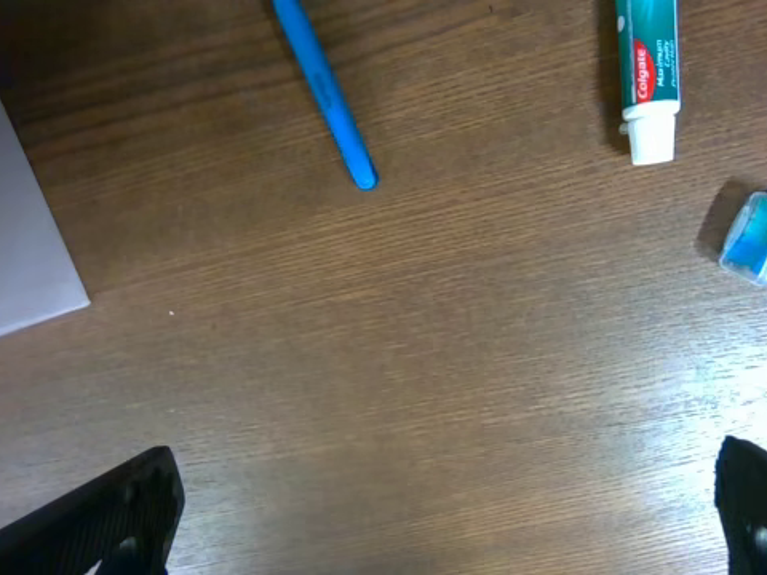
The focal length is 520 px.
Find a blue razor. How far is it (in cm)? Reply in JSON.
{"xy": [331, 103], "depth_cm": 22.5}
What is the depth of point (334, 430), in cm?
26.8
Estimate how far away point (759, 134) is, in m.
0.22
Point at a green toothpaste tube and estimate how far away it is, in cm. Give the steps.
Pixel: (644, 93)
Edges: (623, 82), (679, 80)
Apparent size = sqrt((679 - 623)^2 + (82 - 80)^2) = 56 px
Real size: about 2.1 cm
Distance from the camera = focal length * real size / apparent size = 520 * 2.1 / 56 = 19.5 cm
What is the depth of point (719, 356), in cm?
24.2
